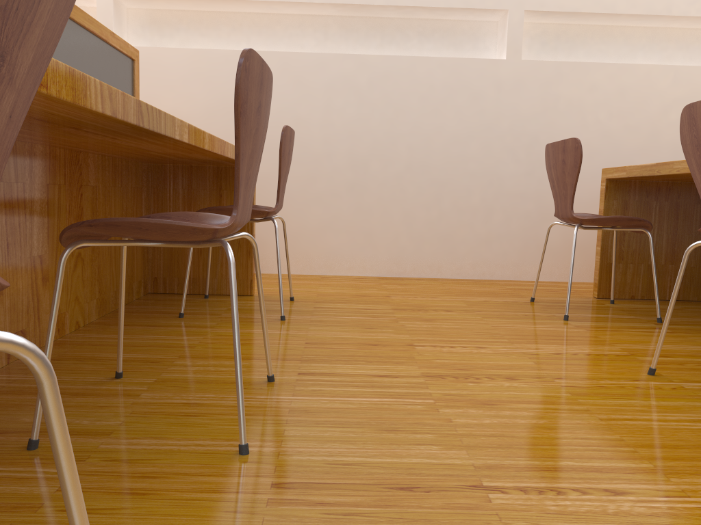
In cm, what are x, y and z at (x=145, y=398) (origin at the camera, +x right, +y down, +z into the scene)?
(-44, 29, 130)

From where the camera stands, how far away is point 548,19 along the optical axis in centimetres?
342

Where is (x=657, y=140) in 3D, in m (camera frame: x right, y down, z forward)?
(1.69, -0.67, 3.35)

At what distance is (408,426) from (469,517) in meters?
0.34

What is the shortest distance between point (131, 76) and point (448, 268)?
1893 millimetres

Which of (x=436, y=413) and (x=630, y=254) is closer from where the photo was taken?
(x=436, y=413)

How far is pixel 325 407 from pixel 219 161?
4.16 ft

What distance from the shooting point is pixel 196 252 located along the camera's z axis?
2.61m

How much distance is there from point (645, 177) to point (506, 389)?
1.53 metres

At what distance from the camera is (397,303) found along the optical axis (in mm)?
2567

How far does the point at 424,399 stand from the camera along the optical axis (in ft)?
4.42

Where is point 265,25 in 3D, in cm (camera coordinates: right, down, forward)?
(-48, -135, 346)

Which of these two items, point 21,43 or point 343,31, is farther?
point 343,31

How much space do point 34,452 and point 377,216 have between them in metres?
2.51

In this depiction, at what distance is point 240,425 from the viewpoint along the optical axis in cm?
104

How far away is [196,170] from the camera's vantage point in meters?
2.57

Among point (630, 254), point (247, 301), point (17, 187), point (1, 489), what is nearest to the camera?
point (1, 489)

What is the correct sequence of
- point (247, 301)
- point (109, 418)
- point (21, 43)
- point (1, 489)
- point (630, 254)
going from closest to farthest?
point (21, 43), point (1, 489), point (109, 418), point (247, 301), point (630, 254)

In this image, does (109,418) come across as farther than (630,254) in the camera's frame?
No

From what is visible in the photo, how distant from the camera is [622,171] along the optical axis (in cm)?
262

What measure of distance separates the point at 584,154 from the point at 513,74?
0.59 meters

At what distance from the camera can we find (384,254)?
3.39 metres

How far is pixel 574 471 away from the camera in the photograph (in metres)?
1.01
